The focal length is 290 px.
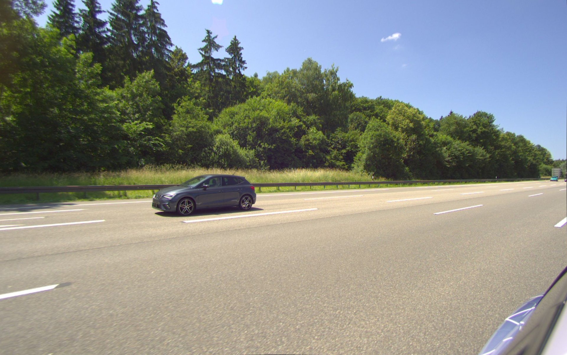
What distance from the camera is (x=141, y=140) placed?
3182cm

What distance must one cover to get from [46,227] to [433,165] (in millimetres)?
56441

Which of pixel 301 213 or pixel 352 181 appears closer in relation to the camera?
pixel 301 213

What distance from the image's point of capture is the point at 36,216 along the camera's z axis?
9748mm

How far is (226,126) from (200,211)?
30.3 m

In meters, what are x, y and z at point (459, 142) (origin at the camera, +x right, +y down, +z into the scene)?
(37.26, -6.24, 60.84)

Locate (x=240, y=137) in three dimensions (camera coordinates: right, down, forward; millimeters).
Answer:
(-5473, -4985, 41027)

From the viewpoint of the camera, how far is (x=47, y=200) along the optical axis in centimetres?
1491

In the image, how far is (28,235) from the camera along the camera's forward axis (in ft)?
22.4

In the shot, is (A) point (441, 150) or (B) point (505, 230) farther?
(A) point (441, 150)

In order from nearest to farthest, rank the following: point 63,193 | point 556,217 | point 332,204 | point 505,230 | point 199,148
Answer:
point 505,230
point 556,217
point 332,204
point 63,193
point 199,148

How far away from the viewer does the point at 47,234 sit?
697 centimetres

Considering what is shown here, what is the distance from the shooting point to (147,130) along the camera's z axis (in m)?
33.8

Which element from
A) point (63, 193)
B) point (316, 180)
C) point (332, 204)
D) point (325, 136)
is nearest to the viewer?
point (332, 204)

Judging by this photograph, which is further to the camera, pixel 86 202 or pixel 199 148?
pixel 199 148

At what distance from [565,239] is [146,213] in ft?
40.1

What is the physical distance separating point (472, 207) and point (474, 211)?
155 centimetres

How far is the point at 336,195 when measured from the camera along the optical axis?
811 inches

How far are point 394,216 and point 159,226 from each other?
782 cm

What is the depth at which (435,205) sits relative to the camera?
14.1 m

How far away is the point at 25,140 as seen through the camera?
26879 mm

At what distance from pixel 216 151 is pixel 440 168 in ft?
153

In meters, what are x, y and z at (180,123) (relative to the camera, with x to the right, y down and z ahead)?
(-11.85, -5.81, 35.01)
